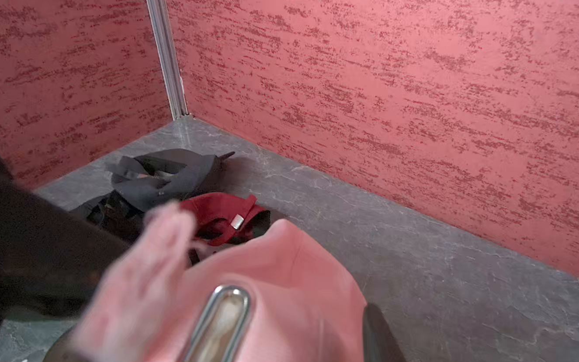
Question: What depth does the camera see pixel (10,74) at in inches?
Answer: 25.7 inches

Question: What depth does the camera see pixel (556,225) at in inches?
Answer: 19.1 inches

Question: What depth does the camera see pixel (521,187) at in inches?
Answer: 19.1 inches

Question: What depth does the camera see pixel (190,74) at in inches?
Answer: 35.0 inches

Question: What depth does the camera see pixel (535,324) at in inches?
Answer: 18.0 inches

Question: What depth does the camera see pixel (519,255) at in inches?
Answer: 21.7 inches

